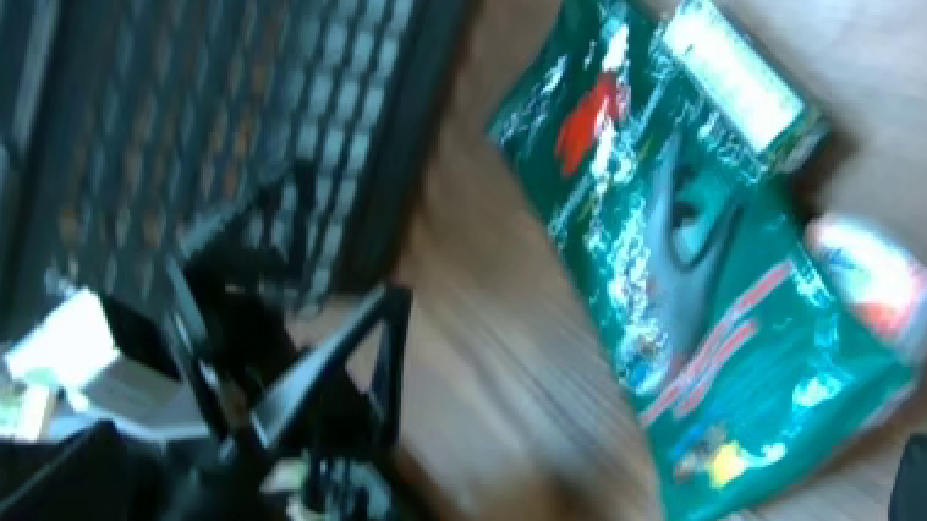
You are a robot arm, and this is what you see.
<question>Please find the distance between the packet located at (754, 368) and the gripper's fingertips. A rough figure will do.</question>
<answer>26 cm</answer>
